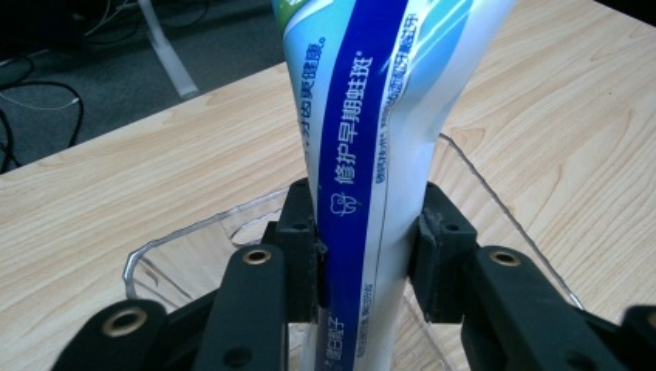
From the lens, pixel <8, 229> is about 22 cm away.
From the lens, pixel <567, 30> is about 37 cm away.
The range from the camera to pixel <175, 95> is 124 cm.
The actual distance between pixel <78, 187> and pixel <260, 31> is close to 144 cm.
By my estimate, pixel <543, 159> is 27 cm from the camera.
In camera coordinates, pixel <78, 187> has a depth of 24 cm.
